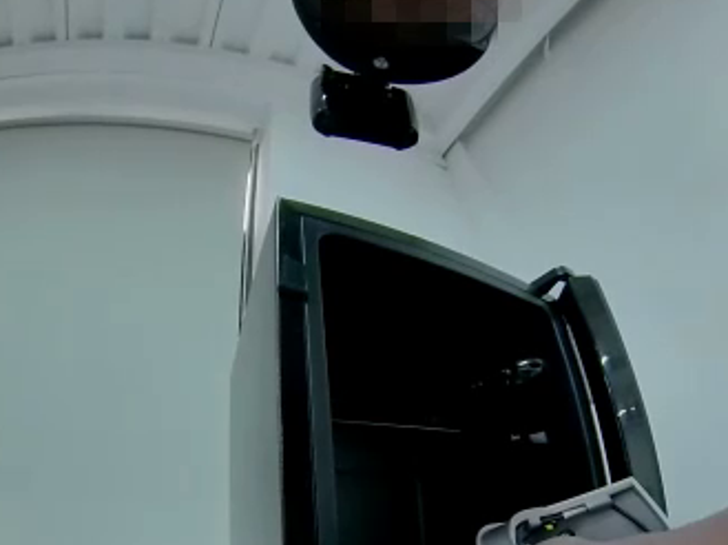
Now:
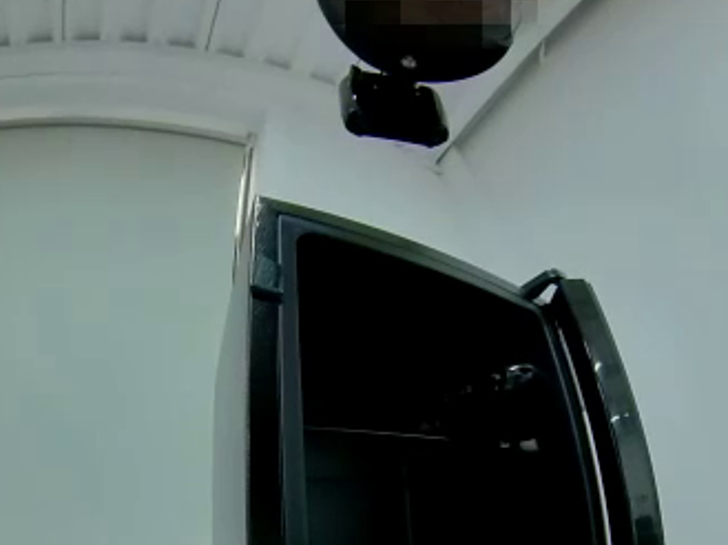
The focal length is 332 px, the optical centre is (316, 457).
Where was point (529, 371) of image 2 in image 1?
[539, 365]
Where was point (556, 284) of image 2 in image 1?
[564, 281]
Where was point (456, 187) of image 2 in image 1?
[463, 183]
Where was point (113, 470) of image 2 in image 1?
[128, 467]
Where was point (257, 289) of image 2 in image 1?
[284, 288]
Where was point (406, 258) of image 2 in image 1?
[420, 258]
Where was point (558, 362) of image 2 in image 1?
[567, 356]
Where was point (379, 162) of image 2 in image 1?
[381, 160]
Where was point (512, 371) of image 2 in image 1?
[522, 366]
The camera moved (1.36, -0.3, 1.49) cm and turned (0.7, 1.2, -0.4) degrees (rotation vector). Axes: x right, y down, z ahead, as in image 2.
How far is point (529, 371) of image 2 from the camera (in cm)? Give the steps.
Match in image 1: (539, 365)
Lens distortion: too large to triangulate
Depth by eye ≈ 36.9 cm
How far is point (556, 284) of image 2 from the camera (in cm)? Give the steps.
Match in image 1: (564, 281)
Lens distortion: too large to triangulate
Depth by eye ≈ 34.0 cm
